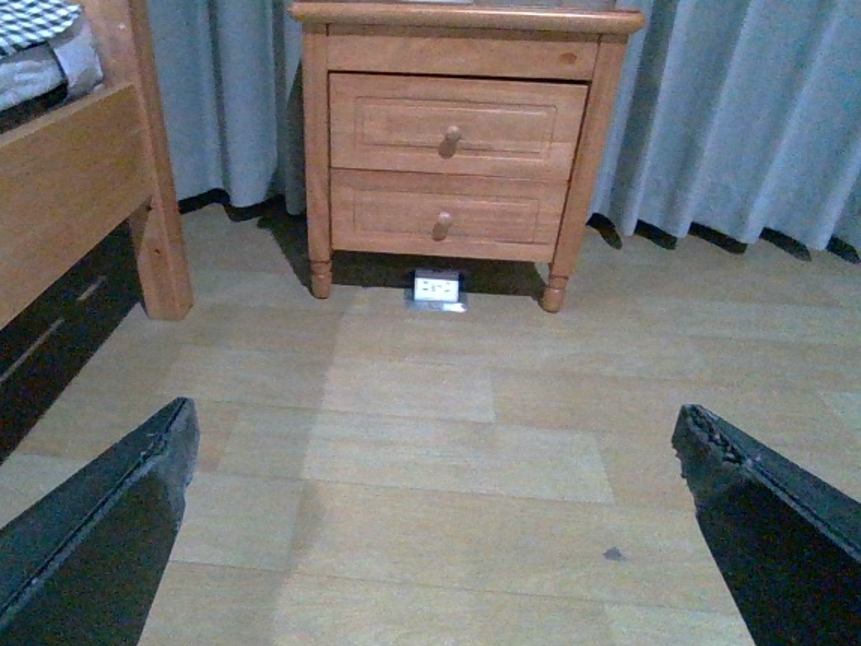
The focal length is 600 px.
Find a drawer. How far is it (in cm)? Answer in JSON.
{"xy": [401, 123], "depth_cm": 89.8}
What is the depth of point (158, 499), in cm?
8.5
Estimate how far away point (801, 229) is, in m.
1.226
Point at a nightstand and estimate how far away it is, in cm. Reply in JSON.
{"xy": [459, 108], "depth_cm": 88.1}
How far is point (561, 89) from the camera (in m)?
0.852
